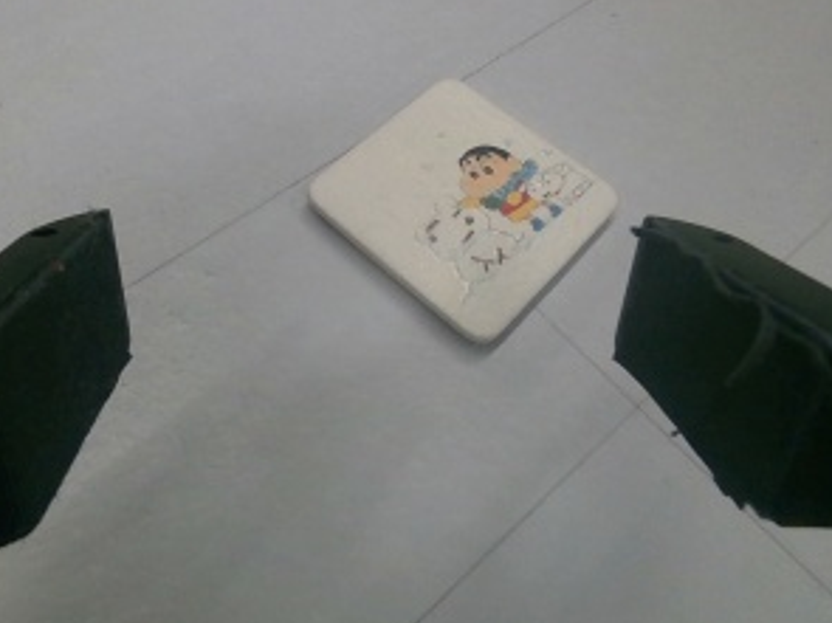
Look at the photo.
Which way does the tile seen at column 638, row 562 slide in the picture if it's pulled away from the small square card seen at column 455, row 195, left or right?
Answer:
right
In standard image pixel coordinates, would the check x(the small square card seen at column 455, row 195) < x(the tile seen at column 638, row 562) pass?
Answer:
yes
